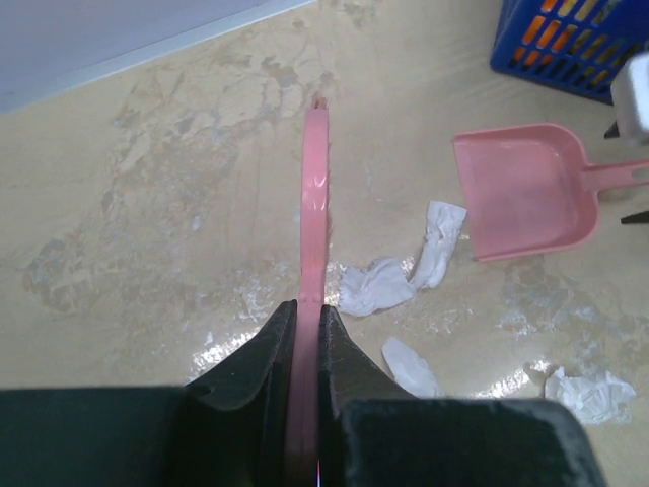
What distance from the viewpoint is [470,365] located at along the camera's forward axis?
38.5 centimetres

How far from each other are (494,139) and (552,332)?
0.703 ft

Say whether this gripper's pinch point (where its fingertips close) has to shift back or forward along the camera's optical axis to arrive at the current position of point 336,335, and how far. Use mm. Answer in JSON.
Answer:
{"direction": "back", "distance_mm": 38}

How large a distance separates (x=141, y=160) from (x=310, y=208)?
34.6 centimetres

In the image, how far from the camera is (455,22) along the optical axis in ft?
1.570

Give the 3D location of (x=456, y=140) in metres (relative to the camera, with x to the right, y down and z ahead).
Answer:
(0.140, -0.118, 0.440)

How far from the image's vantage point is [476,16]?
0.481 meters

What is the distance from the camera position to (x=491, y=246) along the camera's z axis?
1.357 feet

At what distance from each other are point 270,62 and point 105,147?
0.206m

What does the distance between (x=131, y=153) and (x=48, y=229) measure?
0.114 m

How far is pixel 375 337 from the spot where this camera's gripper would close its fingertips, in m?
0.254

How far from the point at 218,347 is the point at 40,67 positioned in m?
0.373

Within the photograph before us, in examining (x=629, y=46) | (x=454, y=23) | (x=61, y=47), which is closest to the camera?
(x=629, y=46)

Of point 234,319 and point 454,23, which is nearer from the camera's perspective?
point 234,319

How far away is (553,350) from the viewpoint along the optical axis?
15.40 inches

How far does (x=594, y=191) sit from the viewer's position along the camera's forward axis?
1.303 feet

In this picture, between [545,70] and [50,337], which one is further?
[545,70]

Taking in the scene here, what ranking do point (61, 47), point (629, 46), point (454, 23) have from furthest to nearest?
1. point (454, 23)
2. point (61, 47)
3. point (629, 46)

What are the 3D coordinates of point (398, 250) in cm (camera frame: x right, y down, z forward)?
(6.9, 0.4, 40.9)

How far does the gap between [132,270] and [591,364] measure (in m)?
0.469

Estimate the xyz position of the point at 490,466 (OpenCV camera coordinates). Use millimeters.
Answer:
(12, 17, 30)

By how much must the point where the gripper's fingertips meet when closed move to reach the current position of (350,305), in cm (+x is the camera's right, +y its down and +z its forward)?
(2.7, 3.3, 23.4)

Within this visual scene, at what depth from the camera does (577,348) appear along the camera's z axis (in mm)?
392

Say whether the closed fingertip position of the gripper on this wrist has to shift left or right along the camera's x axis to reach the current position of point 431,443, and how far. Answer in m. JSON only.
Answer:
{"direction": "right", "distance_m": 0.016}

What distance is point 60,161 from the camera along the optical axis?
0.420 m

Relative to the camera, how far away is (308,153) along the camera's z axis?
15.7 cm

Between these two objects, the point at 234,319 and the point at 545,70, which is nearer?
the point at 234,319
